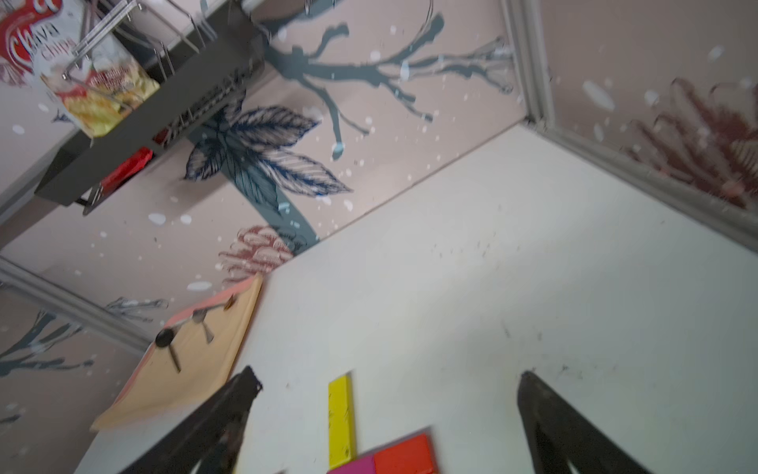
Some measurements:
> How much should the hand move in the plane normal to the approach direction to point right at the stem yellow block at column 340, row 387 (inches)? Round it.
left: 2 in, down: 9 in
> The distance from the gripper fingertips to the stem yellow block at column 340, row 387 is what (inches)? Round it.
11 in
